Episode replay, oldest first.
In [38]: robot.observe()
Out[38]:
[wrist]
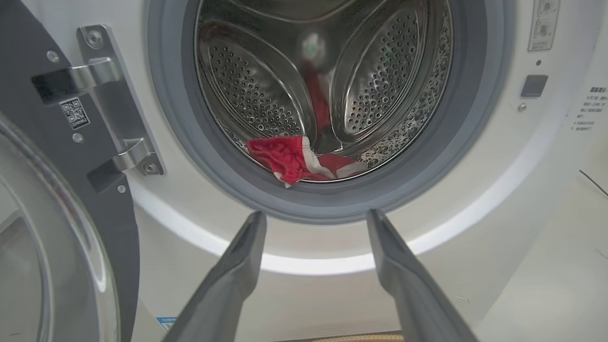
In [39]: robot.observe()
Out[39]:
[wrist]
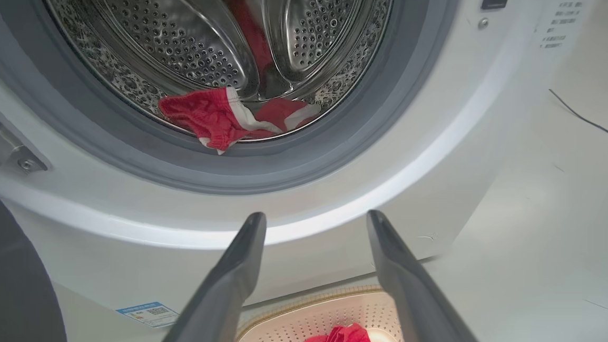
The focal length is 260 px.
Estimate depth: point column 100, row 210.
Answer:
Around 24.6 centimetres
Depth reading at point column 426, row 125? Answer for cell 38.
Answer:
Around 29.5 centimetres
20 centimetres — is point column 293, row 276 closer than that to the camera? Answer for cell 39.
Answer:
Nope
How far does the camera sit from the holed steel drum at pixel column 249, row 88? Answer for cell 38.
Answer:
Around 55.9 centimetres
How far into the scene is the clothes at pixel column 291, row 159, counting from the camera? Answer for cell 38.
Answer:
Around 33.6 centimetres
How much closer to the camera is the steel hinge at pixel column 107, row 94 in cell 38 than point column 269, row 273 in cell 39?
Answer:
16.3 centimetres
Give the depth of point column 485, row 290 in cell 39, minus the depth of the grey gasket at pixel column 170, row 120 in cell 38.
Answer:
20.6 centimetres
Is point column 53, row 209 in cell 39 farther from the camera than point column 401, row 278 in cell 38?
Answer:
Yep
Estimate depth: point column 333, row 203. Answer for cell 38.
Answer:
Around 30.9 centimetres
